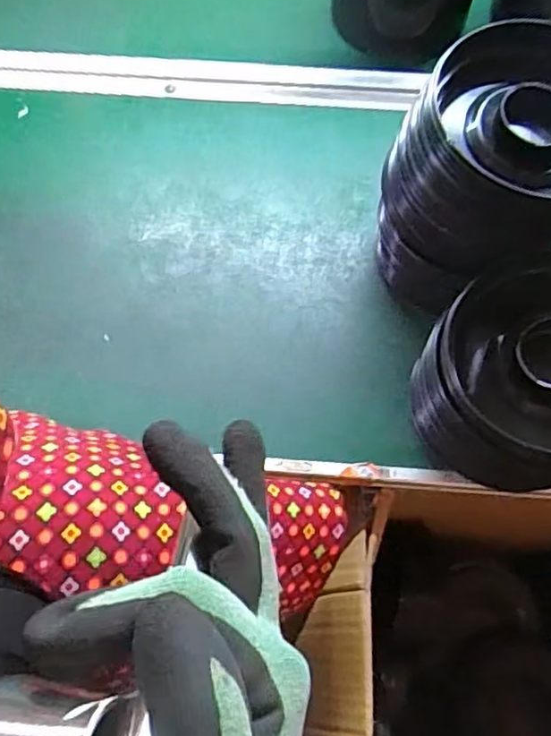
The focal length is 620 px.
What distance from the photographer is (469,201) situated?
0.346 meters

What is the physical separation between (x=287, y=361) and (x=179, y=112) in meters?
0.264

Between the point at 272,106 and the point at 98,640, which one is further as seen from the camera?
the point at 272,106

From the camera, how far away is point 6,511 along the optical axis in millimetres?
276

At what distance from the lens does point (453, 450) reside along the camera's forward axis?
0.415 m

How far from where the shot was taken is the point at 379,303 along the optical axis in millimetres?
469

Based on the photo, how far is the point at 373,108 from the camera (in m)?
0.548

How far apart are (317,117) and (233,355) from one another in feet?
0.793

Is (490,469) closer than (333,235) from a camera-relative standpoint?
Yes

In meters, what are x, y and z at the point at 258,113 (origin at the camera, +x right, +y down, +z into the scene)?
(-0.016, -0.227, 0.554)

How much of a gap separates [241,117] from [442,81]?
23.2cm

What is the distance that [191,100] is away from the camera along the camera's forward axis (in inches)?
22.02

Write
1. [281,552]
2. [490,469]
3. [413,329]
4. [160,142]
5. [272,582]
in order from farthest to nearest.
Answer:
[160,142]
[413,329]
[490,469]
[281,552]
[272,582]

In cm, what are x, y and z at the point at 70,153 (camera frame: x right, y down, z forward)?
(-17.7, -18.4, 53.3)

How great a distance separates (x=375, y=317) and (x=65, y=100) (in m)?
0.344

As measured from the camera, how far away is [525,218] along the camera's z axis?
346 mm

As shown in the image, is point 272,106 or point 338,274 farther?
point 272,106

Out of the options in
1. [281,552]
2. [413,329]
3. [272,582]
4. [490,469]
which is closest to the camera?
[272,582]

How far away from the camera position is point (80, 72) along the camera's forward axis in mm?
565

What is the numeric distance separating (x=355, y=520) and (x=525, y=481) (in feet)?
0.372

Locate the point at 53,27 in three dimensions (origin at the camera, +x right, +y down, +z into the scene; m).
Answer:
(-0.264, -0.403, 0.736)

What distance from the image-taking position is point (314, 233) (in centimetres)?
49.5

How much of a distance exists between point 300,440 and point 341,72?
343 mm
